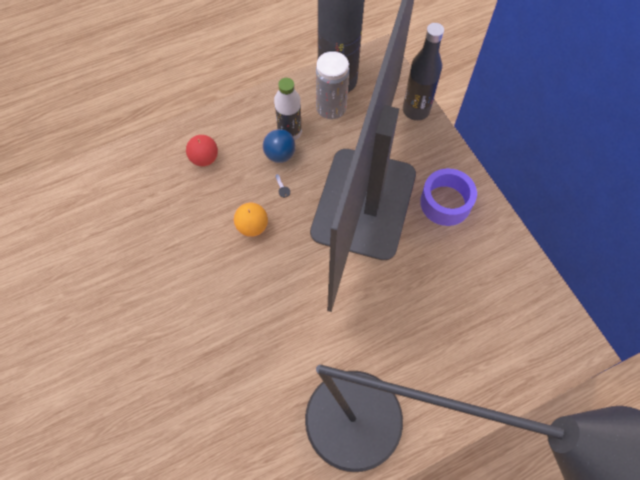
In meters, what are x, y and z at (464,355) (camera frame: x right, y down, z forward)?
(0.254, 0.203, 1.064)

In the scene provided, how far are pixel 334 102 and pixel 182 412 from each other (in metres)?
0.655

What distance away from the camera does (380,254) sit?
113.4cm

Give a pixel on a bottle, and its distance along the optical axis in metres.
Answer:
[288,108], 1.153 metres

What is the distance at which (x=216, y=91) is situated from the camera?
2259 millimetres

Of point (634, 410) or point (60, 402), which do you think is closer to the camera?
point (634, 410)

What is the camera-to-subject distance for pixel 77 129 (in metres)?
2.185

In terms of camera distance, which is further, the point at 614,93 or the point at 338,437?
the point at 614,93

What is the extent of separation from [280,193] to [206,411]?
1.426 feet

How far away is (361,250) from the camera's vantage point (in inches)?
44.76

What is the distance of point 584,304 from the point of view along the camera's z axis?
1.683 m

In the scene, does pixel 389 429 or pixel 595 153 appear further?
pixel 595 153

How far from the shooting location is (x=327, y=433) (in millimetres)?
991

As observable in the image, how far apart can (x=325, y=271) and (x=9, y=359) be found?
57.8 cm

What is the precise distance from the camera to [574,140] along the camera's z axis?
4.693ft

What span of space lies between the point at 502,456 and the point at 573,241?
642 millimetres

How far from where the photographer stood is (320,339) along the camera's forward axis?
3.527ft

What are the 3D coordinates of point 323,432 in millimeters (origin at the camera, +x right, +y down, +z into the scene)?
(6, 316, 991)
